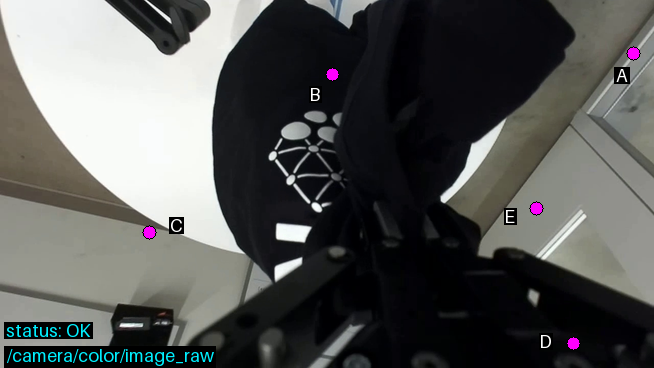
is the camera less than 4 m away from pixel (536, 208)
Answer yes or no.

Yes

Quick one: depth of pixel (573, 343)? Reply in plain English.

Approximately 0.078 m.

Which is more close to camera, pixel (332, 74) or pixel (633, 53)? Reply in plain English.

Pixel (332, 74), it seems.

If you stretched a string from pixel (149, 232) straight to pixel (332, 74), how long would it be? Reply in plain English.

Just about 2.055 m.

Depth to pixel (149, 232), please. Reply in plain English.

Roughly 2.028 m from the viewpoint.

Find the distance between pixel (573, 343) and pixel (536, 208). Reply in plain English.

Somewhere around 1.692 m.

